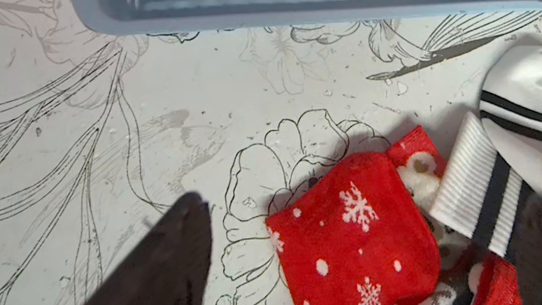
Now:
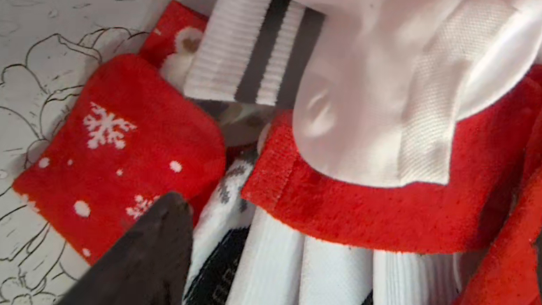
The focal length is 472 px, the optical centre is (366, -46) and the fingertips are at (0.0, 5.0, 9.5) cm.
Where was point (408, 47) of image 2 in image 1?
out of view
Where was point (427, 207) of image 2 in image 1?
out of view
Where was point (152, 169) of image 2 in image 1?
[381, 260]
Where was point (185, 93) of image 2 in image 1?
[431, 211]
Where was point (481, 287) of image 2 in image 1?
out of view
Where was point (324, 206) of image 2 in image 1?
out of view
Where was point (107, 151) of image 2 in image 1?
[354, 229]
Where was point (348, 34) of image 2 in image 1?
out of view
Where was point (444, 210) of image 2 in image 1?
out of view
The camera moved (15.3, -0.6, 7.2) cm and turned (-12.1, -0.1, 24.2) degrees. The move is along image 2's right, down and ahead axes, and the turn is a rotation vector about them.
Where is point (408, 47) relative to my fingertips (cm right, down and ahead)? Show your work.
Same point in image 1: out of view, so can't triangulate
Depth by eye: about 17.3 cm
Right of the camera: about 1.5 cm
Down from the camera: about 3.2 cm
Offset = (right, down, depth) - fingertips = (1.5, 3.2, 17.3) - (0.0, 5.0, 9.5) = (1.5, -1.8, 7.8) cm
Between the fingers? no
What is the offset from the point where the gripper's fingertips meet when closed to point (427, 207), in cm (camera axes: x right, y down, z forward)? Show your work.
Same point in image 1: out of view, so can't triangulate
Depth by eye: about 19.1 cm
Right of the camera: about 2.5 cm
Down from the camera: about 9.6 cm
Offset = (right, down, depth) - fingertips = (2.5, 9.6, 19.1) - (0.0, 5.0, 9.5) = (2.5, 4.6, 9.6) cm
Between the fingers? no
